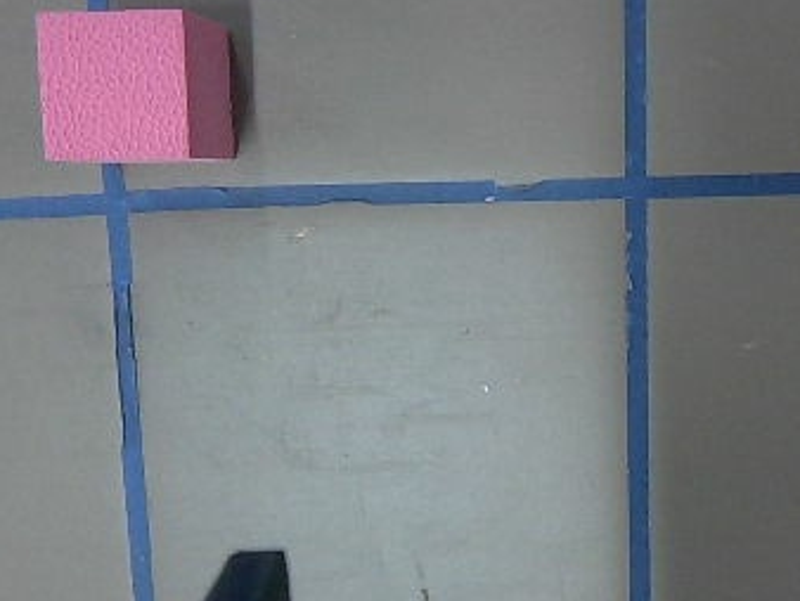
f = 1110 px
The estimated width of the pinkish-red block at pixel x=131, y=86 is 8.3 cm.
